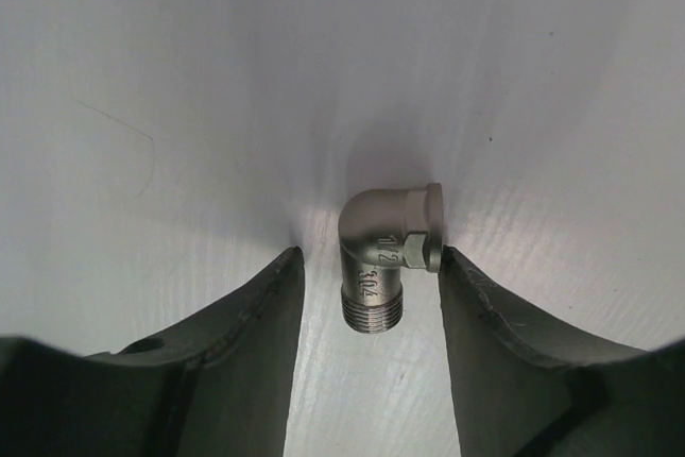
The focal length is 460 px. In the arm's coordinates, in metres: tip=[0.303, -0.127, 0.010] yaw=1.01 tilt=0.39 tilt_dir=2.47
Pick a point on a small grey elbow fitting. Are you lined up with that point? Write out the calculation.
Small grey elbow fitting: pixel (391, 218)
Spot straight below the gripper: (371, 257)
Error right in the picture: about 0.005 m
Error up in the picture: about 0.021 m
Picture right, in the arm's axes = (cos(yaw), sin(yaw)) = (cos(1.01), sin(1.01)) = (0.532, 0.847)
Picture up, in the arm's axes = (-sin(yaw), cos(yaw)) = (-0.847, 0.532)
Move = error right * picture right + error up * picture up = 0.005 * (0.532, 0.847) + 0.021 * (-0.847, 0.532) = (-0.015, 0.015) m
Goal = tip + move = (0.303, -0.127) + (-0.015, 0.015) = (0.288, -0.112) m
Distance to move = sqrt((-0.015)^2 + 0.015^2) = 0.021 m
Lined up (within 0.02 m)? 0.021 >= 0.02, so no
